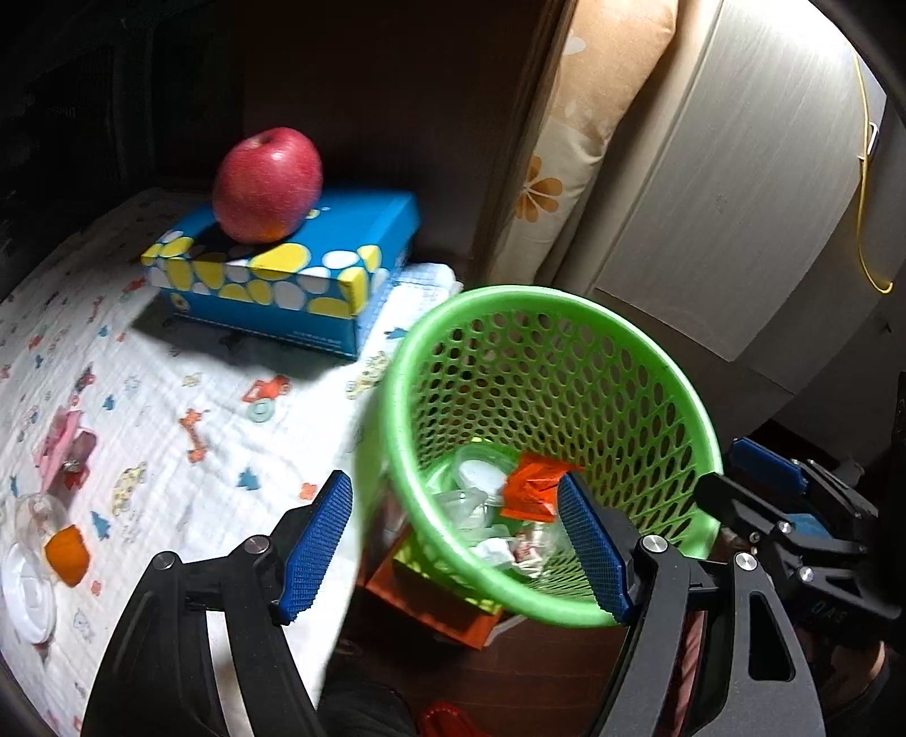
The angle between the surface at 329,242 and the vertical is 88 degrees.
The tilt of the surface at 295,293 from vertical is 7 degrees.
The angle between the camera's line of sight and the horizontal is 50 degrees.
